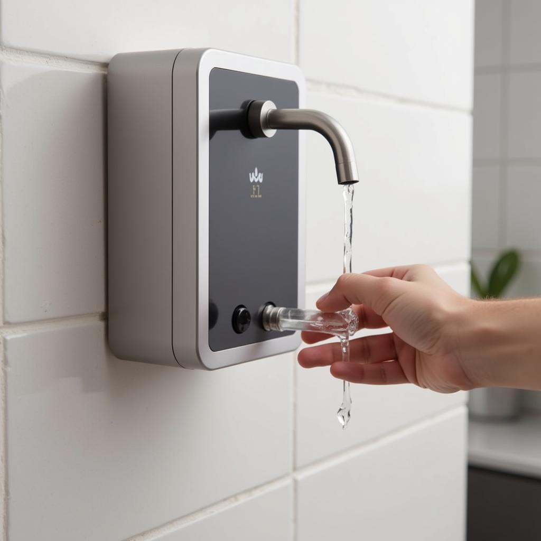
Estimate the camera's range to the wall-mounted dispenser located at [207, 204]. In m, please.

0.814 m

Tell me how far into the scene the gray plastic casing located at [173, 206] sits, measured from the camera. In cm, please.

81.6 cm

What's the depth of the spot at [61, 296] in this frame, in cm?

81.9 cm

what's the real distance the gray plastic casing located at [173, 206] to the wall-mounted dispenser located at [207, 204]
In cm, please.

2.5 cm

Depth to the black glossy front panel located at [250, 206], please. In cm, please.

86.5 cm

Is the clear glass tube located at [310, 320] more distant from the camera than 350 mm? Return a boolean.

true

